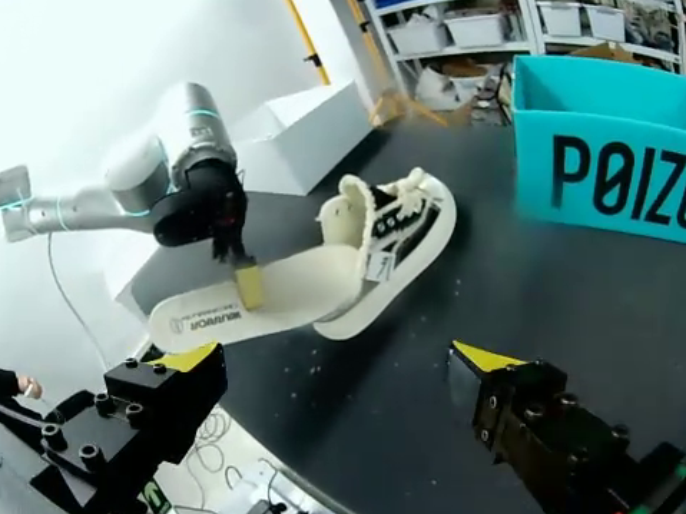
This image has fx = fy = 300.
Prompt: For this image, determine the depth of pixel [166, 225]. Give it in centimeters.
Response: 29.0 cm

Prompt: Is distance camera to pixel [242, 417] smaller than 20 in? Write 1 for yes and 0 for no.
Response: 1

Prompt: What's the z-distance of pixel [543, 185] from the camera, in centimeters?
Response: 30.1 cm

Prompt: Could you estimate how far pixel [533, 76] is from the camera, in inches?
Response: 15.9 in

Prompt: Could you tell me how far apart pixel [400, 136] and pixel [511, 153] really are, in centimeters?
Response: 27.1 cm

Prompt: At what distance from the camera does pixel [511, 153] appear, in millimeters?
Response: 457 mm

